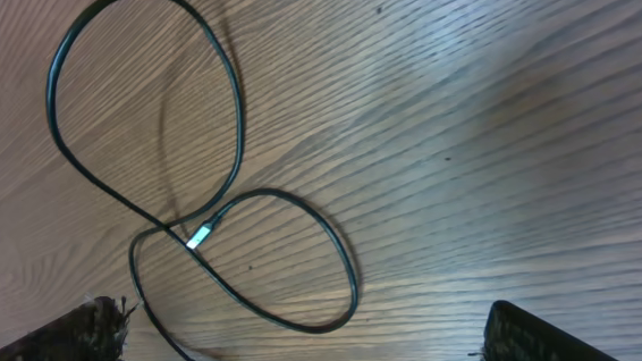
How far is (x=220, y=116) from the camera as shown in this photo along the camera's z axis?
0.28 metres

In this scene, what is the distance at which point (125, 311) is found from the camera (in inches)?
16.55

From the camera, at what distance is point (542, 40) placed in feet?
0.64

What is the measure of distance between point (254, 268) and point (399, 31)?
0.22 meters

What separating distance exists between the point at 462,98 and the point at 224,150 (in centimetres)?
17.9

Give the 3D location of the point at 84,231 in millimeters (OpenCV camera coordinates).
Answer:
(-267, 57, 402)

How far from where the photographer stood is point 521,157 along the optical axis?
0.701 ft

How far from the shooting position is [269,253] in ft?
1.01

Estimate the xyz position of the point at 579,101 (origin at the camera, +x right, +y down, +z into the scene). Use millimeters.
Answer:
(135, -41, 195)

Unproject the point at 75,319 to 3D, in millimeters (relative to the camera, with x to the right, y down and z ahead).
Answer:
(-53, 30, 76)

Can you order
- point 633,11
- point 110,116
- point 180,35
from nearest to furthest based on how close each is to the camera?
point 633,11 → point 180,35 → point 110,116

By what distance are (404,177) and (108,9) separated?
272 mm

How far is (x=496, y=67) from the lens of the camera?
20.5cm

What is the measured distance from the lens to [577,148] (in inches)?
7.95

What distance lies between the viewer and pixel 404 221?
0.830 feet

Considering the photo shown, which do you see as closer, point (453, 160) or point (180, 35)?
point (453, 160)

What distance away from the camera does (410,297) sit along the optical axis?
0.27 meters

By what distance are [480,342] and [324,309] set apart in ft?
0.39

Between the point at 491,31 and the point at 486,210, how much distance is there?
104mm

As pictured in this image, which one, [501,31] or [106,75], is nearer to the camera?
[501,31]

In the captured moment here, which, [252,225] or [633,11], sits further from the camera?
[252,225]

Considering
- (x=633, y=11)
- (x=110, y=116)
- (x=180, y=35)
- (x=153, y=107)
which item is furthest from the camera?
(x=110, y=116)

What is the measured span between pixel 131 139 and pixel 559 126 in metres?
0.33
